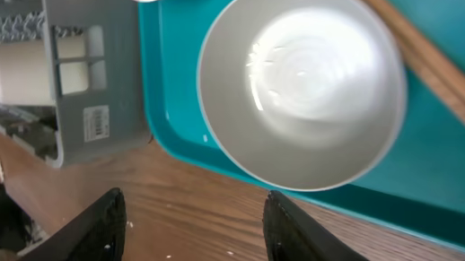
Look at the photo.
Question: How far to the left or right of where the gripper is pointing is the teal serving tray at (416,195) in cm? Round it. Don't use digits.
Answer: Right by thirteen centimetres.

Question: How far sideways must you move the gripper to be aligned with the bowl at (302,85) in cm? Round it. Don't use digits.
Answer: Right by eight centimetres.

